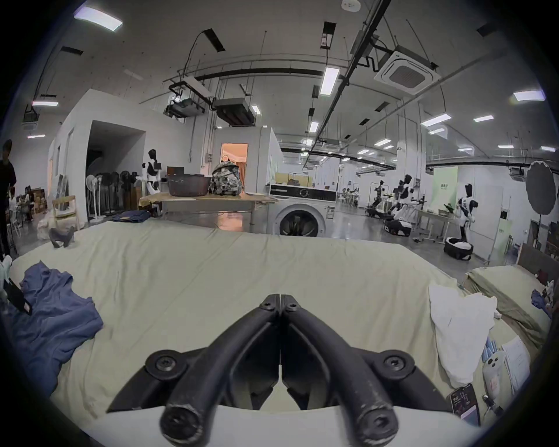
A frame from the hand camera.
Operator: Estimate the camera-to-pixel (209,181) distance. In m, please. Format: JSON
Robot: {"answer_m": 1.12}
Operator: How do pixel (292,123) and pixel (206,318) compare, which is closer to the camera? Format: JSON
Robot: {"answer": "pixel (206,318)"}
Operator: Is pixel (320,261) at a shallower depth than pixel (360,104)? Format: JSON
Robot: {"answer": true}
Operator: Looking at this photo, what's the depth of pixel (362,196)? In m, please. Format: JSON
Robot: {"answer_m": 6.65}
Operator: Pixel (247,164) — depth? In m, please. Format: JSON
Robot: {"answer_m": 6.16}
